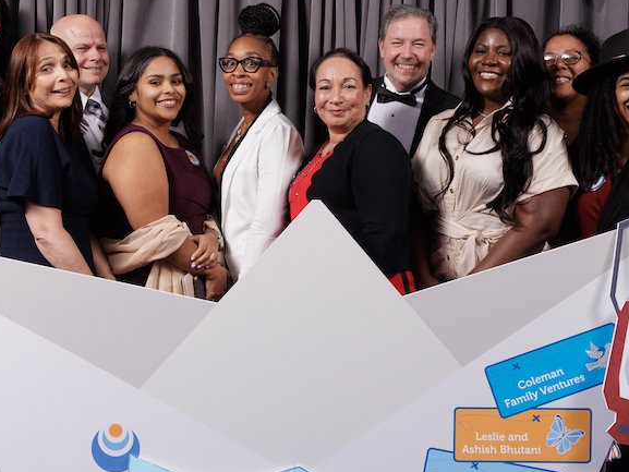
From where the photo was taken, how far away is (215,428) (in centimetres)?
192

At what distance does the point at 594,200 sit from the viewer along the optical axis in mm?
2401

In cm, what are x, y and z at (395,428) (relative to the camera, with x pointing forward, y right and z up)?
(190, 17, -40)

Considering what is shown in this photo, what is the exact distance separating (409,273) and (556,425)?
0.54 meters

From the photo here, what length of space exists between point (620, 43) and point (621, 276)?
0.70 m

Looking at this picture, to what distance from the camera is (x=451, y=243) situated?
245cm

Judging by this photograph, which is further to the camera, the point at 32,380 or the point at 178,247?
the point at 178,247

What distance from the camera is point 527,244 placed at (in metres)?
2.36

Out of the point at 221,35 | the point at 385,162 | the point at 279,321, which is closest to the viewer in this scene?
the point at 279,321

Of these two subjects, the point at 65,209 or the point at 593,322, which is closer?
the point at 593,322

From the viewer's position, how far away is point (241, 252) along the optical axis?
8.23 ft

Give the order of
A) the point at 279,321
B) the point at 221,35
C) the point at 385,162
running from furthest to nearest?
the point at 221,35
the point at 385,162
the point at 279,321

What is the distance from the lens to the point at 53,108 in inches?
94.1

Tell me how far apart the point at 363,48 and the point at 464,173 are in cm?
81

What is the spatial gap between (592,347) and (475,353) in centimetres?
25

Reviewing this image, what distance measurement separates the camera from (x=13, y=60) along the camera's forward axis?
239 cm

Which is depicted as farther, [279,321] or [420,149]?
[420,149]

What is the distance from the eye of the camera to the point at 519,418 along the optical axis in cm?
191

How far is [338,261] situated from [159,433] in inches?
21.0

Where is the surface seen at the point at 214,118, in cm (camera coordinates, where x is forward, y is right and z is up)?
(307, -35, 41)

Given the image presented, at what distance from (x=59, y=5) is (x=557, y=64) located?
1.66 meters

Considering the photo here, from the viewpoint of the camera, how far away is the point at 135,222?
2.44 metres

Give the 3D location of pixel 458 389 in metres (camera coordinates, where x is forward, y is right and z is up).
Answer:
(1.89, 0.30, -0.32)
